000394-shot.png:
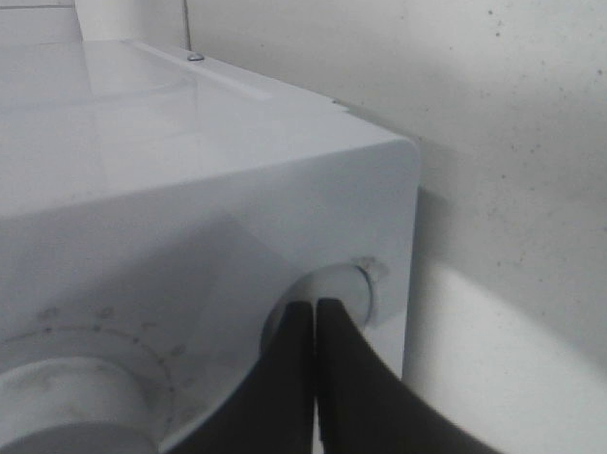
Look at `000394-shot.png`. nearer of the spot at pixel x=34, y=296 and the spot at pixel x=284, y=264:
spot at pixel x=34, y=296
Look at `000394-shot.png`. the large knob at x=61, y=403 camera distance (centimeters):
8.4
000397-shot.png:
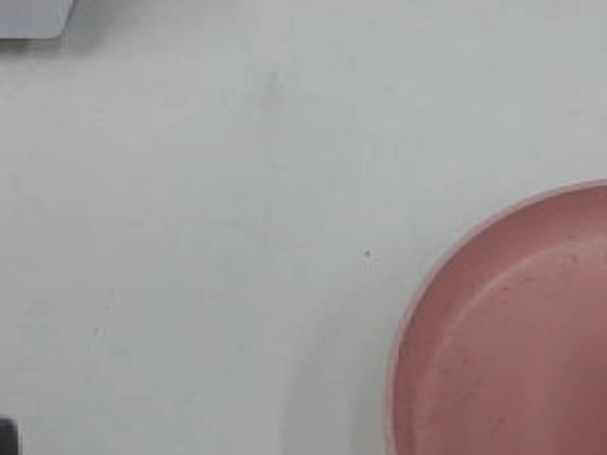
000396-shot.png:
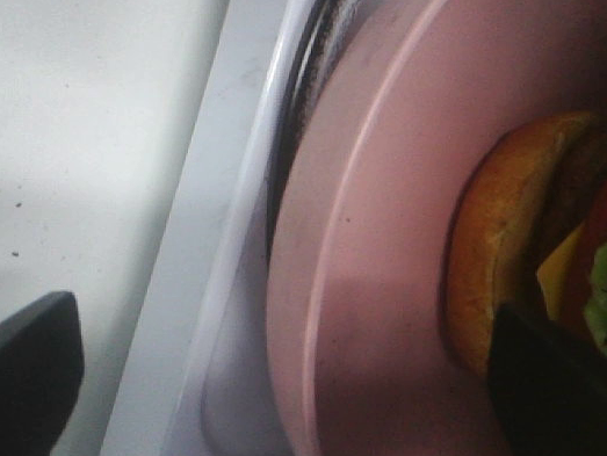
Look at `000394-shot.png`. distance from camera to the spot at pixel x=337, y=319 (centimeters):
10.6
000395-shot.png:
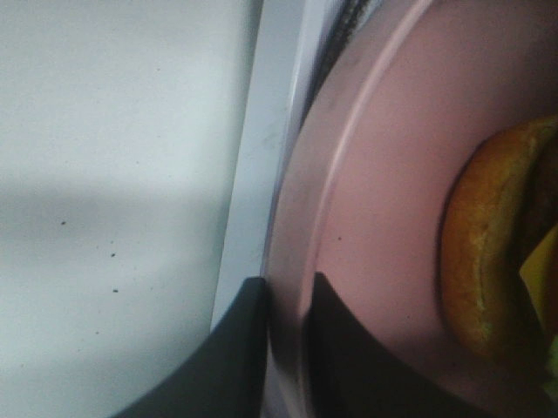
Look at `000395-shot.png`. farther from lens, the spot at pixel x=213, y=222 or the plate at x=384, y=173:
spot at pixel x=213, y=222
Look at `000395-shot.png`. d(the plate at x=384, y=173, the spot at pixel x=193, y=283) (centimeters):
8.8
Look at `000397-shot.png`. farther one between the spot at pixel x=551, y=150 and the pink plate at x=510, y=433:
spot at pixel x=551, y=150
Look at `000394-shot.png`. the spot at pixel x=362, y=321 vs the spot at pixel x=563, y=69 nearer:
spot at pixel x=563, y=69
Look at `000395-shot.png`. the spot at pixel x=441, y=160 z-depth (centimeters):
15.7
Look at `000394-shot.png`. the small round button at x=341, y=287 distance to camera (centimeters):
11.6
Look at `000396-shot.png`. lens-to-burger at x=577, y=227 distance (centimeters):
17.6
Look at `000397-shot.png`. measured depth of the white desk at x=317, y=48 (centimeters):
53.1
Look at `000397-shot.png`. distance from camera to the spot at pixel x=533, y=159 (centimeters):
48.0
